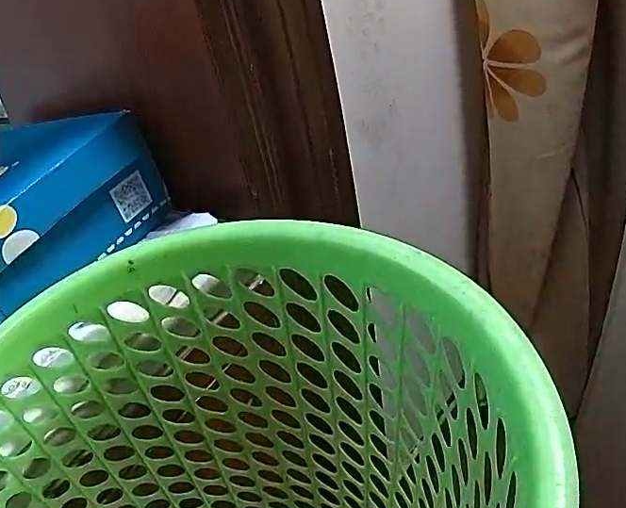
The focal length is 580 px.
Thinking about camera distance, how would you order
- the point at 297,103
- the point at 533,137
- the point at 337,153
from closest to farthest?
1. the point at 297,103
2. the point at 337,153
3. the point at 533,137

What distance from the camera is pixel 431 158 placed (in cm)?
60.5

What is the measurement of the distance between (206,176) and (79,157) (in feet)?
0.280

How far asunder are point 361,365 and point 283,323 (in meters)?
0.046

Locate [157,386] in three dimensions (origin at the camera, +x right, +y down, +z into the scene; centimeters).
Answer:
(-9.0, 7.5, 32.2)

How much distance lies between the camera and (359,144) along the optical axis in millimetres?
489

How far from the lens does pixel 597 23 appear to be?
55.6cm

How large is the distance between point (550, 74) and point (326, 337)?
0.379 metres

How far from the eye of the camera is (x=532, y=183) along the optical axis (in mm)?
598

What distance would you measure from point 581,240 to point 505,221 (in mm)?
151

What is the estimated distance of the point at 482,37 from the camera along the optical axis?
21.13 inches

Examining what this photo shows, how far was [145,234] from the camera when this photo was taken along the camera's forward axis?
0.407 meters

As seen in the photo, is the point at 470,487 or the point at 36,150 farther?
the point at 36,150

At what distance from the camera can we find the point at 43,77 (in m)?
0.427

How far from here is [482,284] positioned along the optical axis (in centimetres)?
75.9

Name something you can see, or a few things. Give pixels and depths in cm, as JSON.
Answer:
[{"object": "flowered cushion", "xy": [526, 42], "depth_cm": 50.4}]

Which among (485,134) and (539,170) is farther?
(485,134)

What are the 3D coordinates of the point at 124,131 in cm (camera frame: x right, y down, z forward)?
(-12.2, -8.8, 37.3)
